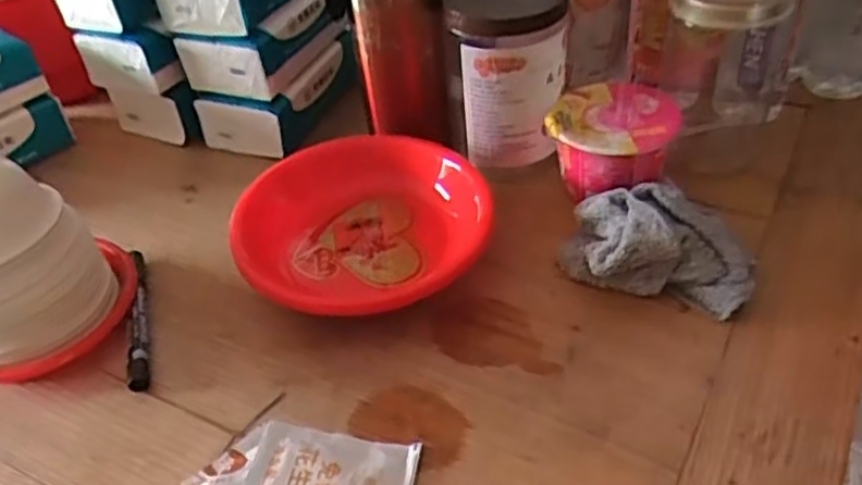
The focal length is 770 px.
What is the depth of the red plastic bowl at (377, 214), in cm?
57.3
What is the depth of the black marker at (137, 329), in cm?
55.8
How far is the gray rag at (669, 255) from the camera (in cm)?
54.6
